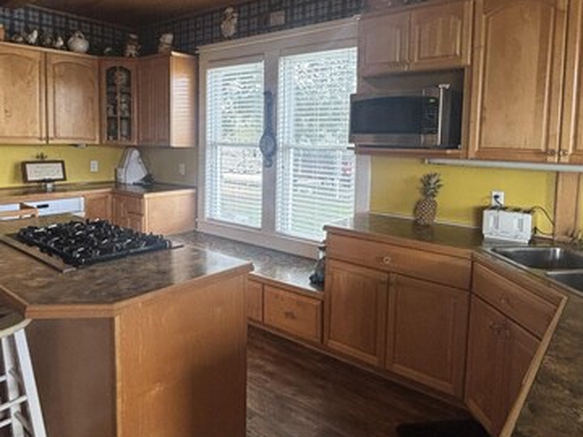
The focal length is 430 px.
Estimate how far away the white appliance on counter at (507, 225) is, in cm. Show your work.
Edge pixels: (481, 222), (533, 228)
Physical span ~ 29.2 cm
Span in the image = sqrt((533 - 481)**2 + (228 - 222)**2) = 52 px
Distance = focal length * physical span / span in the image = 430 * 29.2 / 52 = 241.5 cm
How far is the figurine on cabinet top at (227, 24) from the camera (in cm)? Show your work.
Edge pixels: (231, 6), (226, 39)
Physical span ~ 30.7 cm
Span in the image = sqrt((231 - 226)**2 + (39 - 6)**2) = 33 px
Distance = focal length * physical span / span in the image = 430 * 30.7 / 33 = 400.0 cm
